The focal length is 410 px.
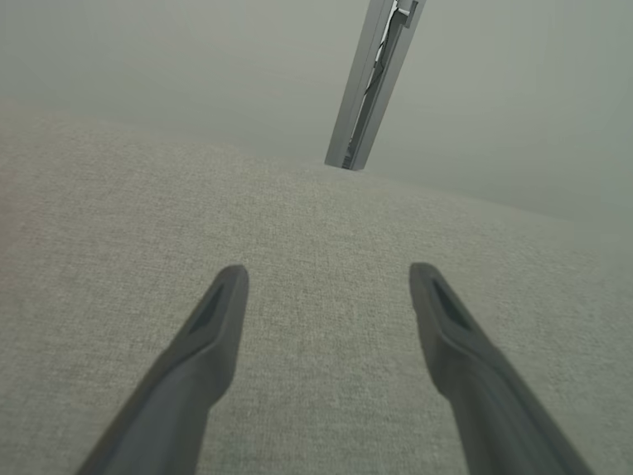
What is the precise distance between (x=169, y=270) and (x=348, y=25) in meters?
0.488

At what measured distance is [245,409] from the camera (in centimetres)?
15.4

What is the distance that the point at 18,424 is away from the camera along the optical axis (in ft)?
0.434

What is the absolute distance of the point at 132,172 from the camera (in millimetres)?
276

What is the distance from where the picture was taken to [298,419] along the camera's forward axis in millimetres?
156

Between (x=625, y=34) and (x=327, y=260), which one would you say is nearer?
(x=327, y=260)

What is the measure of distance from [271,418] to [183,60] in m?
0.563

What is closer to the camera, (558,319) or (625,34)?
(558,319)

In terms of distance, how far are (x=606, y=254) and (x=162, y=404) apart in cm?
42.0

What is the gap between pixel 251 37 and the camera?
1.869ft

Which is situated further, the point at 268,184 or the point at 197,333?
the point at 268,184

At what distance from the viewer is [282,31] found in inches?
22.27

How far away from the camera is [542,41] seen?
582 mm

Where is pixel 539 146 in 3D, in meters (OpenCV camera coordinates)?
(0.379, -0.155, 0.675)

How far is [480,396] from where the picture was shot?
68mm

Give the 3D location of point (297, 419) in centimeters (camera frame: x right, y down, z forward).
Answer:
(-0.7, 7.0, 15.6)

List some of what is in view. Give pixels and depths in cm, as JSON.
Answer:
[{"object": "metal post", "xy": [381, 55], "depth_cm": 59.7}]

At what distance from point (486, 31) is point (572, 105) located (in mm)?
197
